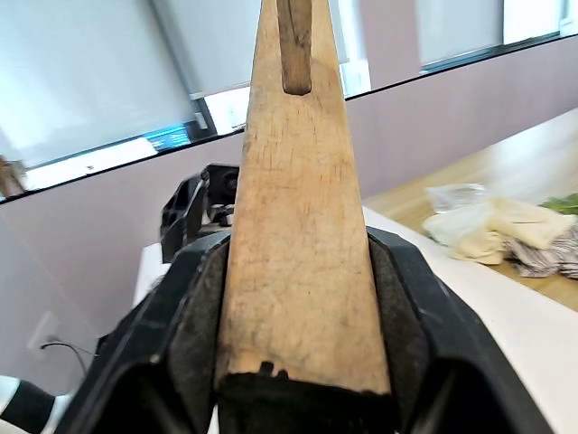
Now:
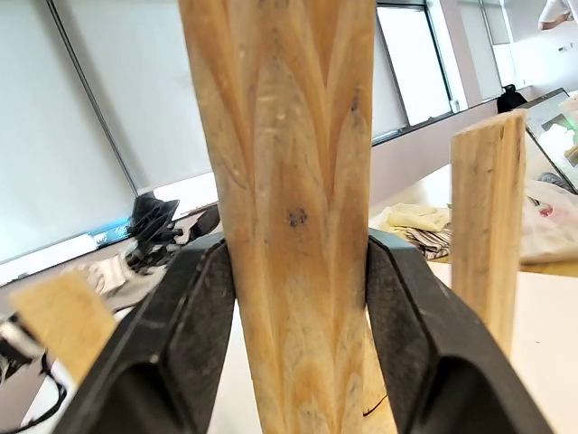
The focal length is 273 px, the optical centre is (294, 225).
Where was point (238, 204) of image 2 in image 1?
moved
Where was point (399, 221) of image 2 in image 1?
[502, 227]
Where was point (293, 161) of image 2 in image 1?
out of view
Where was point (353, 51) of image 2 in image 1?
out of view
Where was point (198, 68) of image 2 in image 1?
out of view
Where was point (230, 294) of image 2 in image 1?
on the gripper
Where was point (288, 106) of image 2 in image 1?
out of view
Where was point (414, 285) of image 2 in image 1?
on the gripper
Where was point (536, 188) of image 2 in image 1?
out of view
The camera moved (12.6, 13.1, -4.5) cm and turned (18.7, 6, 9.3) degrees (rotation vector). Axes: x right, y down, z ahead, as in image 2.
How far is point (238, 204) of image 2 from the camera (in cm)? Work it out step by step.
In image 1: it moved, so can't triangulate
Estimated depth ≈ 7.5 cm
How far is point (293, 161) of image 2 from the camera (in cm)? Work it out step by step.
In image 1: out of view, so can't triangulate
Estimated depth ≈ 7.1 cm
